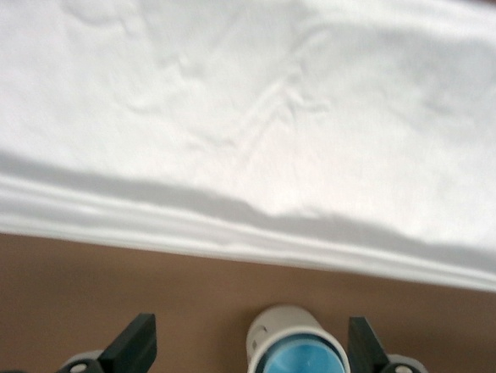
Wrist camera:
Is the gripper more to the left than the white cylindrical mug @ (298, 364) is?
yes
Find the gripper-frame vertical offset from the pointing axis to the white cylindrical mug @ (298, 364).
Down: 89 mm.
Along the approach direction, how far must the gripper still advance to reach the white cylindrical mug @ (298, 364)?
Approximately 120 mm.
